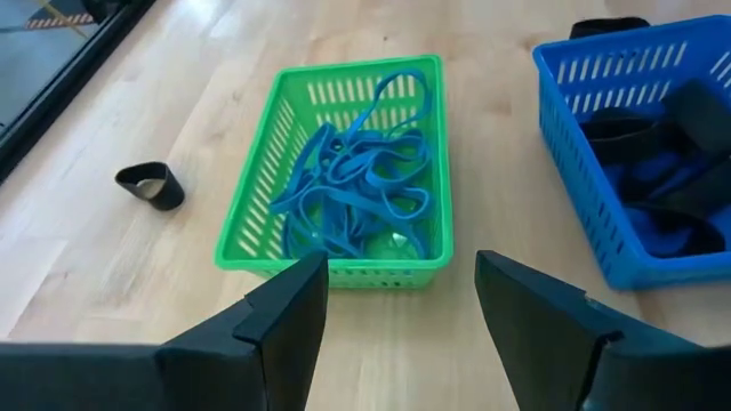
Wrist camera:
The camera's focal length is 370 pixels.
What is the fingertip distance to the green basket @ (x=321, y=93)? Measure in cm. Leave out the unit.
18.7
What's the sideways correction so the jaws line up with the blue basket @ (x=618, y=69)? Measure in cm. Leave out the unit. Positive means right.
14.7
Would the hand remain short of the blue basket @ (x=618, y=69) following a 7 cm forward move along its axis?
yes
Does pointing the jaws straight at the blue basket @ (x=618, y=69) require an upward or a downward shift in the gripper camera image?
up
